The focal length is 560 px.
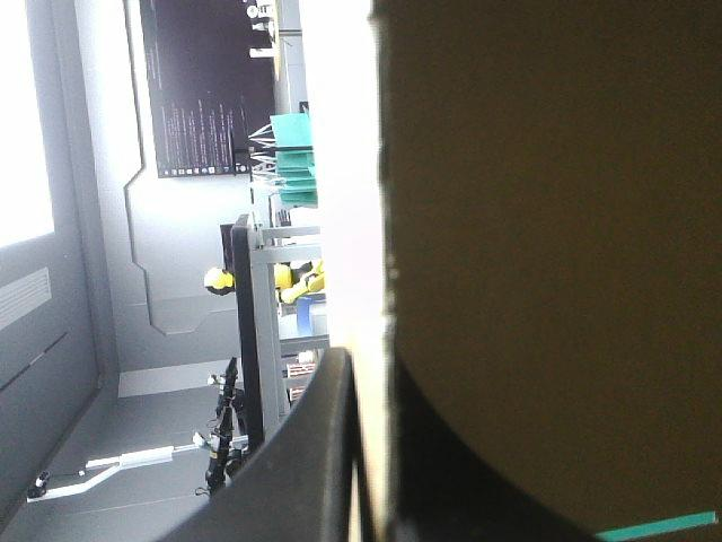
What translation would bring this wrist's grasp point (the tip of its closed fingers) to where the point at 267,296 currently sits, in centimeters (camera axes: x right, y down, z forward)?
(-25.0, 11.8, 143.9)

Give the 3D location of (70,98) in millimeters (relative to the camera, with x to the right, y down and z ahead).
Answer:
(-2142, -1082, 4220)

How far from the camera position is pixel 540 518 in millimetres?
61

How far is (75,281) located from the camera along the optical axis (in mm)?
4167

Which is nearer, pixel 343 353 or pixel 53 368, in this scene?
pixel 343 353

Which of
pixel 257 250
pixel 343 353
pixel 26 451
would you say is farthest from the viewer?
pixel 26 451

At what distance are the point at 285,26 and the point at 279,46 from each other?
0.198m

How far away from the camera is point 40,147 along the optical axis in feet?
12.751

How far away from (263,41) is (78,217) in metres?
1.950

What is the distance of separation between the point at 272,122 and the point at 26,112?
187.3 cm

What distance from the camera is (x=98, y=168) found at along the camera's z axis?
14.179ft

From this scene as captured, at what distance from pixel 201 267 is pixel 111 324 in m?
0.838

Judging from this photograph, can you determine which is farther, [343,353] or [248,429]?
[248,429]

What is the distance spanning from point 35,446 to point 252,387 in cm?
270.5

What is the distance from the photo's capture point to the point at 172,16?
13.708ft

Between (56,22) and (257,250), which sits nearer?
(257,250)

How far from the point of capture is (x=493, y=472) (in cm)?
7.2

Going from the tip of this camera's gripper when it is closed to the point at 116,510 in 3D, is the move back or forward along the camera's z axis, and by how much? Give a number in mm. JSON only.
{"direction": "forward", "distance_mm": 3341}

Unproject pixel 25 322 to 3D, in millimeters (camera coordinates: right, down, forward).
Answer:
(-2063, 494, 3512)

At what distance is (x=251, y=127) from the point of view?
14.249ft

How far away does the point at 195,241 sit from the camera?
4457 millimetres

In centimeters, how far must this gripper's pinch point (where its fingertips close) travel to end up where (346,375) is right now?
1.7

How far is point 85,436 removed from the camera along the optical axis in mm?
3930

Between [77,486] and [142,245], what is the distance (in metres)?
2.775

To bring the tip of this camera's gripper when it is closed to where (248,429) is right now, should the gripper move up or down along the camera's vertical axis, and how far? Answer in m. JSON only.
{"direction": "down", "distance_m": 0.495}

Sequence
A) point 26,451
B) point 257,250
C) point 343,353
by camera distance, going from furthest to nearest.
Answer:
point 26,451 > point 257,250 > point 343,353

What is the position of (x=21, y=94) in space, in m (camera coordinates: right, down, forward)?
(-2.220, -0.989, 3.743)
